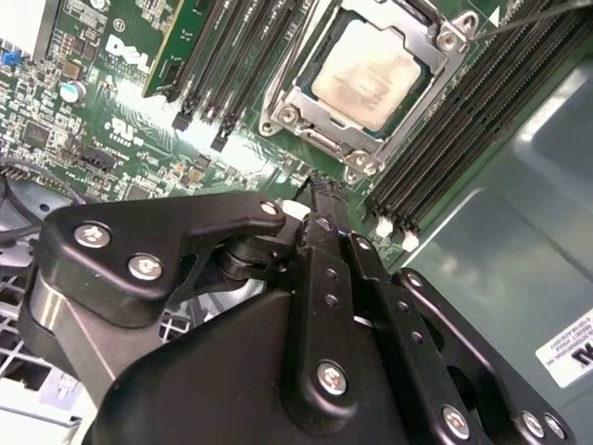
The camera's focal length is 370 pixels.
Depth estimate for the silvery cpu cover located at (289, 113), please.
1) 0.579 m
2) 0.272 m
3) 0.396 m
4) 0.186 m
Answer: 4
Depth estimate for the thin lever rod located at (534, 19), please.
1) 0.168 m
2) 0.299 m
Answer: 1
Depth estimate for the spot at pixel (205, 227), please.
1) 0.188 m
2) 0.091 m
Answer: 2
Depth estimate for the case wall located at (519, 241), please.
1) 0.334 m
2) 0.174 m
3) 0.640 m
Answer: 2
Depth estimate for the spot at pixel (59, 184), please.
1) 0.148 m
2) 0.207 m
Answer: 2
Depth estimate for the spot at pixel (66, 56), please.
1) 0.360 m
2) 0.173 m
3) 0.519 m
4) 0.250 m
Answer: 2
